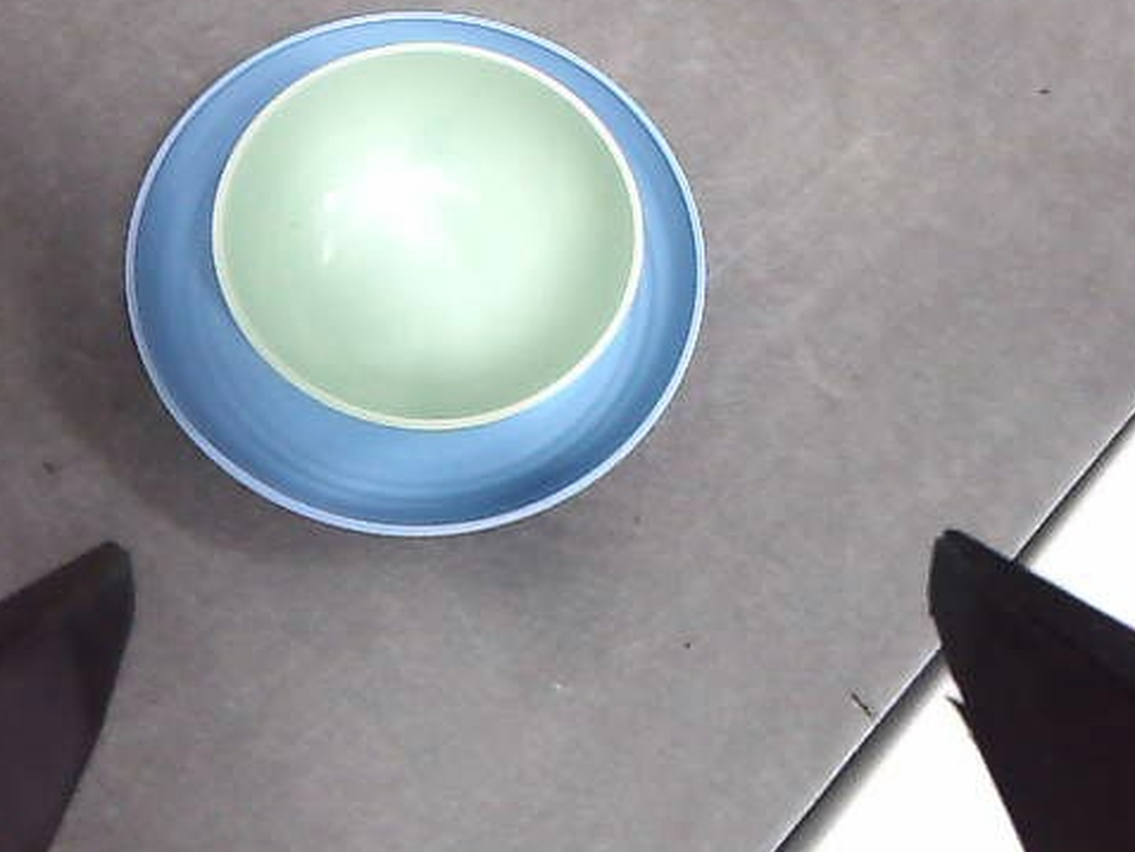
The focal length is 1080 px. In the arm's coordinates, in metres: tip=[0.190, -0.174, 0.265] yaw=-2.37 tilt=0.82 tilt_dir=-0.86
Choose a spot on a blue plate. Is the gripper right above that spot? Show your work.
Blue plate: pixel (346, 472)
Where the gripper would land: (497, 744)
Offset right in the picture ≈ -0.053 m
Offset up in the picture ≈ 0.083 m
Picture right, in the arm's axes = (cos(yaw), sin(yaw)) = (cos(-2.37), sin(-2.37)) = (-0.717, -0.697)
Picture up, in the arm's axes = (-sin(yaw), cos(yaw)) = (0.697, -0.717)
Move = offset right * picture right + offset up * picture up = -0.053 * (-0.717, -0.697) + 0.083 * (0.697, -0.717) = (0.096, -0.023) m
Goal = tip + move = (0.190, -0.174) + (0.096, -0.023) = (0.286, -0.197) m
Distance to move = sqrt(0.096^2 + (-0.023)^2) = 0.099 m
Lined up (within 0.02 m)? 0.099 >= 0.02, so no
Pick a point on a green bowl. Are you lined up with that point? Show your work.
Green bowl: pixel (427, 213)
Where the gripper would land: (497, 744)
Offset right in the picture ≈ -0.029 m
Offset up in the picture ≈ 0.183 m
Picture right, in the arm's axes = (cos(yaw), sin(yaw)) = (cos(-2.37), sin(-2.37)) = (-0.717, -0.697)
Picture up, in the arm's axes = (-sin(yaw), cos(yaw)) = (0.697, -0.717)
Move = offset right * picture right + offset up * picture up = -0.029 * (-0.717, -0.697) + 0.183 * (0.697, -0.717) = (0.148, -0.111) m
Goal = tip + move = (0.190, -0.174) + (0.148, -0.111) = (0.338, -0.285) m
Distance to move = sqrt(0.148^2 + (-0.111)^2) = 0.185 m
Lined up (within 0.02 m)? 0.185 >= 0.02, so no
